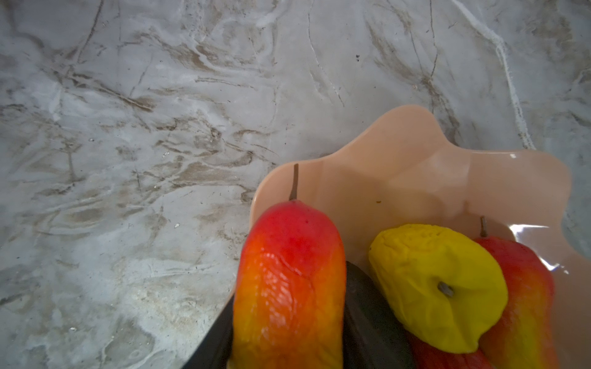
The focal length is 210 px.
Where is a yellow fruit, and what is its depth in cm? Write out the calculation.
Location: (419, 255)
Edge pixels: (403, 324), (467, 237)
Apparent span = sqrt((467 - 403)^2 + (324 - 237)^2) = 108 px
True span: about 5.9 cm
Depth = focal length * true span / apparent span = 210 * 5.9 / 108 = 11.5 cm
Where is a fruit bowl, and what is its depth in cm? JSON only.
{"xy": [401, 177], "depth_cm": 15.5}
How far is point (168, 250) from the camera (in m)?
0.169
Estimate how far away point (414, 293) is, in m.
0.112
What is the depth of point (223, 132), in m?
0.187
